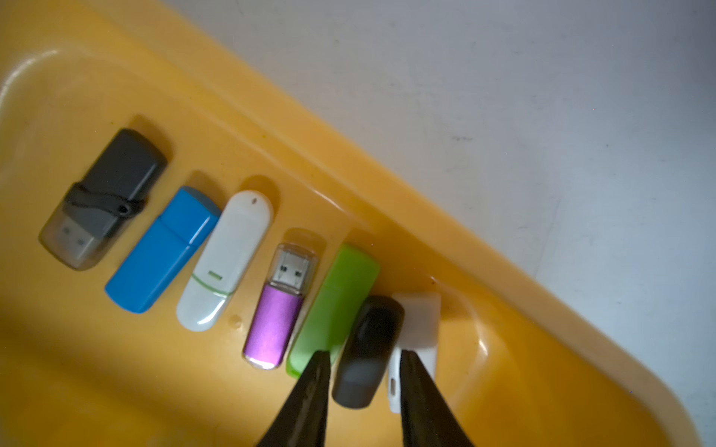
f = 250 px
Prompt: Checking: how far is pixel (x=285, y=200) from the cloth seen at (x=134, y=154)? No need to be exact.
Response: I don't see the cloth anywhere in the frame.

